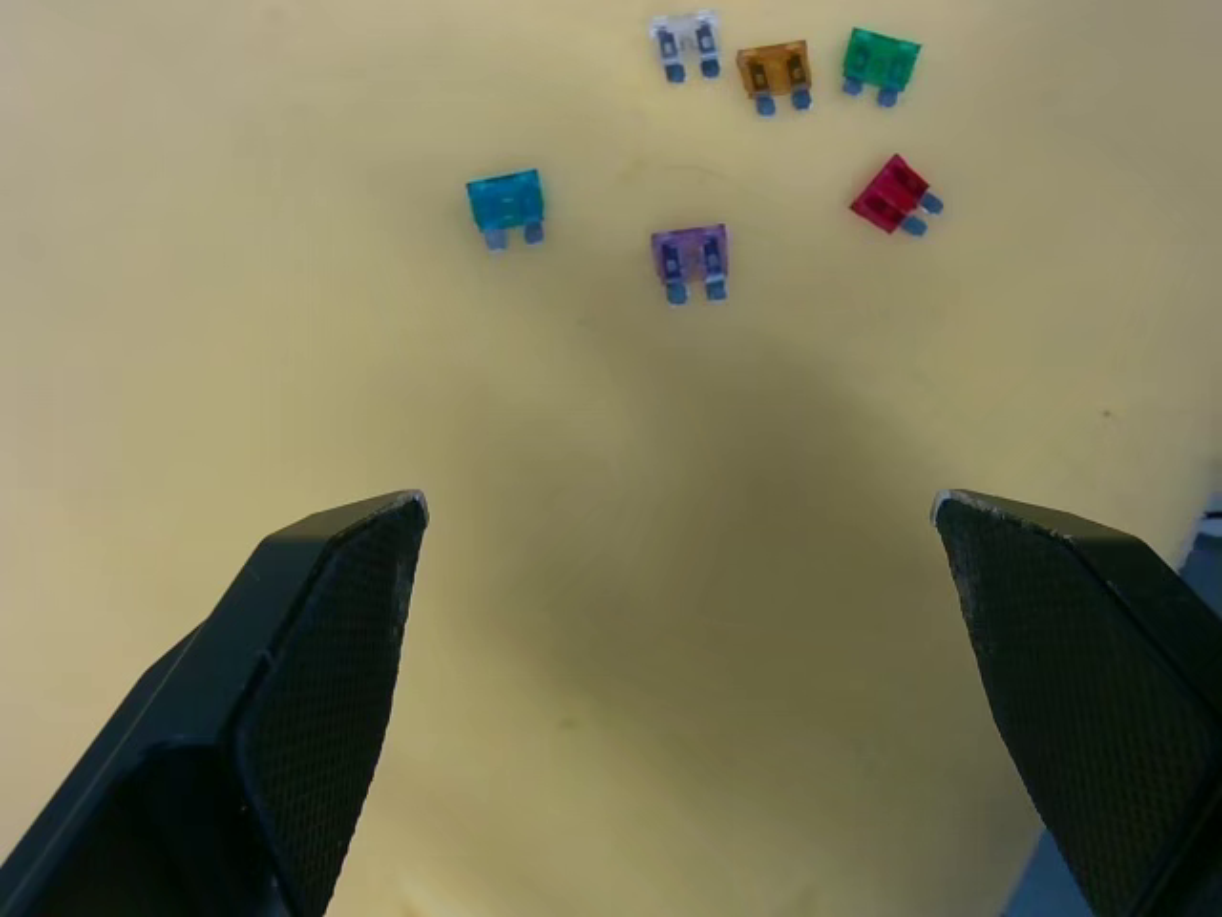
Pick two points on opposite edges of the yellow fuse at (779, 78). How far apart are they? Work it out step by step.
Real size ≈ 1.8 cm
Opposite edges: (744, 84), (810, 73)
Size in the image = √((810 − 744)² + (84 − 73)²) = 67 px
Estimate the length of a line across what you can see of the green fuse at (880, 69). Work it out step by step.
Real size ≈ 1.8 cm
Opposite edges: (844, 60), (910, 78)
Size in the image = √((910 − 844)² + (78 − 60)²) = 68 px
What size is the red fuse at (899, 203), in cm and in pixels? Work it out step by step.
Real size ≈ 1.8 cm
Opposite edges: (873, 181), (927, 227)
Size in the image = √((927 − 873)² + (227 − 181)²) = 71 px
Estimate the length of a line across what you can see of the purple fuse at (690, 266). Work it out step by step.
Real size ≈ 1.7 cm
Opposite edges: (657, 271), (725, 261)
Size in the image = √((725 − 657)² + (271 − 261)²) = 69 px
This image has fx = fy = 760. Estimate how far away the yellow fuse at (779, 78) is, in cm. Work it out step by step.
Depth = focal length × real size / size in the image = 760 × 1.8 / 67 = 20.4 cm
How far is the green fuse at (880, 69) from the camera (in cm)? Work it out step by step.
Depth = focal length × real size / size in the image = 760 × 1.8 / 68 = 20.1 cm
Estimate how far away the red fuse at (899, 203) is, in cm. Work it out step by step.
Depth = focal length × real size / size in the image = 760 × 1.8 / 71 = 19.3 cm
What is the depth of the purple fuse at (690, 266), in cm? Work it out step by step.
Depth = focal length × real size / size in the image = 760 × 1.7 / 69 = 18.7 cm
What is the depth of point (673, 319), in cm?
18.4
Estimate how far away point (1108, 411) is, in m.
0.175
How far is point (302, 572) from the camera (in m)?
0.070
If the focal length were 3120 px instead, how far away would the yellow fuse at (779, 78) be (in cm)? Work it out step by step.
Depth = focal length × real size / size in the image = 3120 × 1.8 / 67 = 83.8 cm
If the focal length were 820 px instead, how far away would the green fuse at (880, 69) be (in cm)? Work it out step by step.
Depth = focal length × real size / size in the image = 820 × 1.8 / 68 = 21.7 cm
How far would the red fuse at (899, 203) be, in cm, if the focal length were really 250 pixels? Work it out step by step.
Depth = focal length × real size / size in the image = 250 × 1.8 / 71 = 6.3 cm
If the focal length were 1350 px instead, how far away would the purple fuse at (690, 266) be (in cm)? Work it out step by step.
Depth = focal length × real size / size in the image = 1350 × 1.7 / 69 = 33.3 cm
